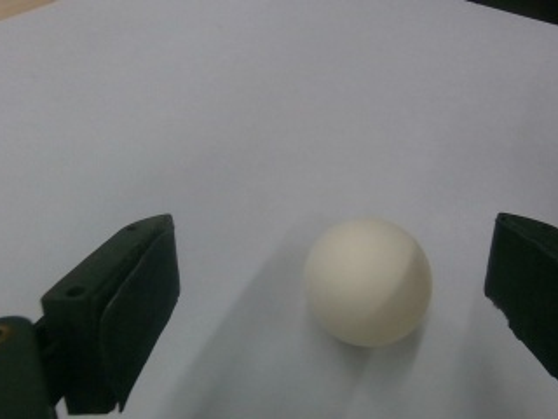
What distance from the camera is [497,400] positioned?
0.118 metres

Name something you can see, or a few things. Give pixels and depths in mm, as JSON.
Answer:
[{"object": "small cream-white plastic ball", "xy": [368, 281], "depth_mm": 105}]

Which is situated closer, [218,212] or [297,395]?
[297,395]

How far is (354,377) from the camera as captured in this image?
0.399ft

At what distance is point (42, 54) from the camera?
0.234 m

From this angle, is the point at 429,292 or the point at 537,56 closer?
the point at 429,292

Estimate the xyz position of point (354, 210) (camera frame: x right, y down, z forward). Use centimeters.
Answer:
(3.3, 0.0, 16.5)

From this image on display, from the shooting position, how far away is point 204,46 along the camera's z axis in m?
0.246

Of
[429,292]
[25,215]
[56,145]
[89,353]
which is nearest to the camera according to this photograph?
[89,353]

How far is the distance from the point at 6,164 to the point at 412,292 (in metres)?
0.182

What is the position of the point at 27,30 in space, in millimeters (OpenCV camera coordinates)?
(-163, -116, 251)

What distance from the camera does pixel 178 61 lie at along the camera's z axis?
9.20 inches

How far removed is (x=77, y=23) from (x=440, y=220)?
0.262 meters

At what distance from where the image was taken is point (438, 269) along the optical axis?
0.147 meters

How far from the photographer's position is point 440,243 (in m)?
0.155

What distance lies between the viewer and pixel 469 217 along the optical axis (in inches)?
6.47

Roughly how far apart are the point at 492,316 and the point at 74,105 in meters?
0.221

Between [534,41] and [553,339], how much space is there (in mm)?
278
